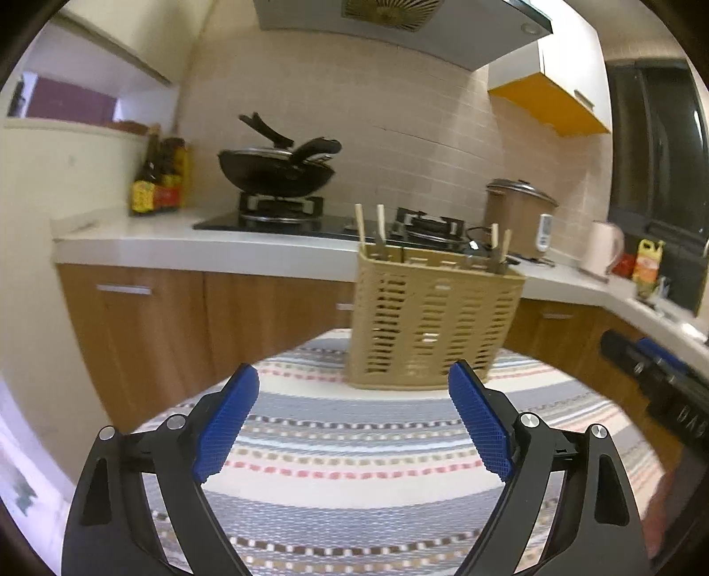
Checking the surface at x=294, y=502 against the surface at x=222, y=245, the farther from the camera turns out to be the surface at x=222, y=245.
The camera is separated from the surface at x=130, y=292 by 37.3 centimeters.
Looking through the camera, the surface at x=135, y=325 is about 40.1 centimeters away.
